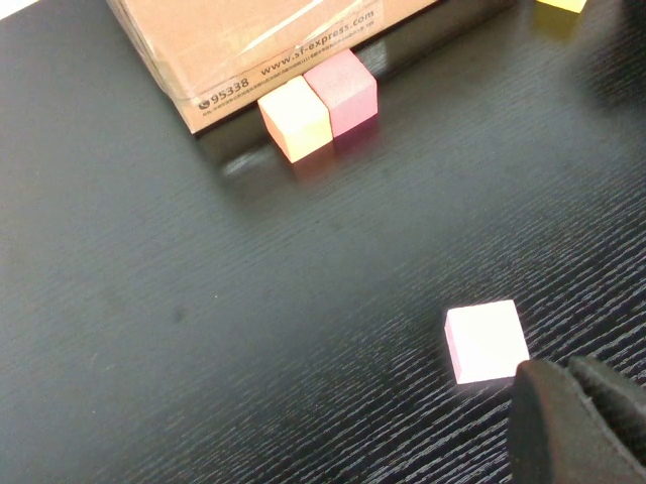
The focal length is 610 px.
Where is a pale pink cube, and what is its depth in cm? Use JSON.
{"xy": [488, 347], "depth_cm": 33.5}
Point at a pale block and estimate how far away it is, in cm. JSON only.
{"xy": [295, 115], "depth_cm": 41.1}
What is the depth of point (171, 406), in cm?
37.0
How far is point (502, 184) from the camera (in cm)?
40.9
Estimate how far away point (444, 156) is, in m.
0.424
